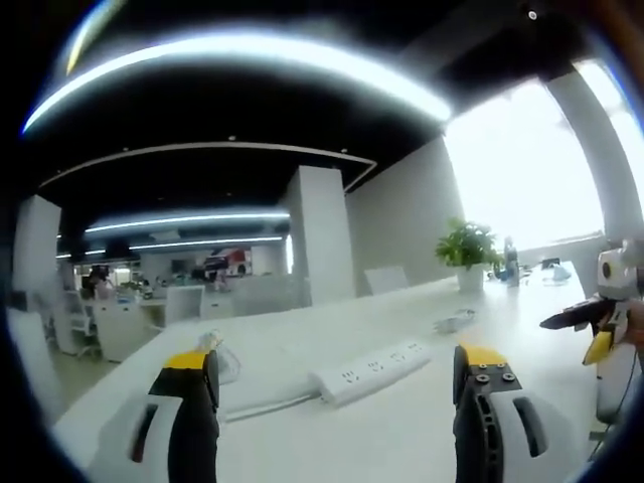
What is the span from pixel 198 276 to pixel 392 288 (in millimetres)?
4050

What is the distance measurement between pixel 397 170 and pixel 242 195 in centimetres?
284.6

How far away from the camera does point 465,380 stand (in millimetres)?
65

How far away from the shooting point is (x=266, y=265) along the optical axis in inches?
182.97

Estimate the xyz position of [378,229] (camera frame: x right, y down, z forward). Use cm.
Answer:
(76.3, -35.0, 326.3)

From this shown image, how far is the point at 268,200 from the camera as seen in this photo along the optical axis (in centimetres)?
417.4

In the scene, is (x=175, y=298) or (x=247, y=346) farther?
(x=175, y=298)

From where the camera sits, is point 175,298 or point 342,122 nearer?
point 175,298

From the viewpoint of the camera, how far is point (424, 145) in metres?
2.332

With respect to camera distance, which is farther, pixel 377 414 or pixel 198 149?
pixel 198 149

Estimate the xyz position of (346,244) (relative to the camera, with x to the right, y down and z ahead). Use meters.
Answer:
(0.247, -0.123, 3.160)

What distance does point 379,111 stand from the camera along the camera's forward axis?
2059 millimetres

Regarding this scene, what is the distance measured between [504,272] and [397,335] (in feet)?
2.904

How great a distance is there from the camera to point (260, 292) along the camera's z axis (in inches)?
47.54

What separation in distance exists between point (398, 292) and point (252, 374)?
3.344 ft

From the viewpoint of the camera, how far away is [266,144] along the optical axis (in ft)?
8.069

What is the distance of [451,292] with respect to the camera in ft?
2.991
